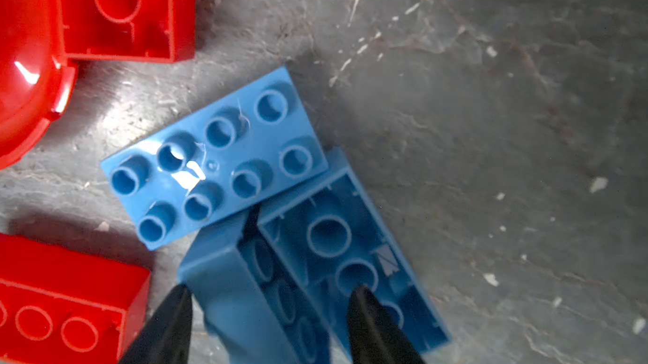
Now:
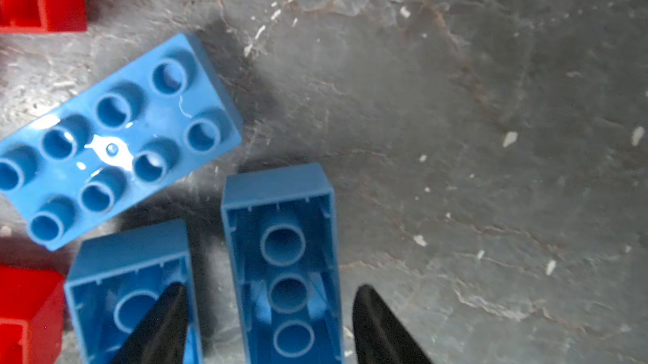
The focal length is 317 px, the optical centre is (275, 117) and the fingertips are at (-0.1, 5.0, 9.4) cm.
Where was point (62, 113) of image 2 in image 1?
[173, 131]
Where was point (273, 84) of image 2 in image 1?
[353, 113]
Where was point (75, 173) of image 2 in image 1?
[179, 184]
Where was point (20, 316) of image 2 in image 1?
[119, 304]
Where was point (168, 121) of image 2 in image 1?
[265, 145]
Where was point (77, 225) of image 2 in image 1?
[176, 229]
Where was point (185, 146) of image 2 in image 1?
[279, 169]
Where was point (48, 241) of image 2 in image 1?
[151, 242]
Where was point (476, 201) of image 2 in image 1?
[557, 245]
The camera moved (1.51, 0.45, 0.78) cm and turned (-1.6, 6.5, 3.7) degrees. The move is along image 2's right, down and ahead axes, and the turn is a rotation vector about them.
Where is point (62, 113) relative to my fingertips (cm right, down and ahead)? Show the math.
In image 1: (173, 131)
Lens distortion: small
Without the rotation = (173, 131) rotated by (1.6, -6.5, -3.7) degrees = (133, 131)
Disparity in x = 133 - 62 = 71 px
Pixels from centre = 133 - 275 = -142 px
Depth = (focal length · move right - pixels from centre · move ahead) / disparity = (317 · 1.51 - (-142) · 0.78) / 71 = (478.67 - (-110.76)) / 71 = 589.43 / 71 = 8.3 cm
Right of the camera = (x - centre x) · depth / focal length = (62 - 275) · 8.3 / 317 = -5.6 cm
Down from the camera = (y - centre y) · depth / focal length = (113 - 117) · 8.3 / 317 = -0.1 cm
From the fingertips = (right, down, depth) - fingertips = (-5.6, -0.1, 8.3) - (-0.1, 5.0, 9.4) = (-5.5, -5.1, -1.1) cm
Would the fingertips close on that exact spot? no
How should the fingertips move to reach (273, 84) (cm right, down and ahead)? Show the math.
In image 1: (353, 113)
Lens distortion: small
Without the rotation = (353, 113) rotated by (1.6, -6.5, -3.7) degrees = (315, 101)
Disparity in x = 315 - 273 = 42 px
Pixels from centre = 315 - 275 = 40 px
Depth = (focal length · move right - pixels from centre · move ahead) / disparity = (317 · 1.51 - 40 · 0.78) / 42 = (478.67 - 31.2) / 42 = 447.47 / 42 = 10.7 cm
Right of the camera = (x - centre x) · depth / focal length = (273 - 275) · 10.7 / 317 = -0.1 cm
Down from the camera = (y - centre y) · depth / focal length = (84 - 117) · 10.7 / 317 = -1.1 cm
From the fingertips = (right, down, depth) - fingertips = (-0.1, -1.1, 10.7) - (-0.1, 5.0, 9.4) = (0.0, -6.1, 1.3) cm
Would the fingertips close on that exact spot? no
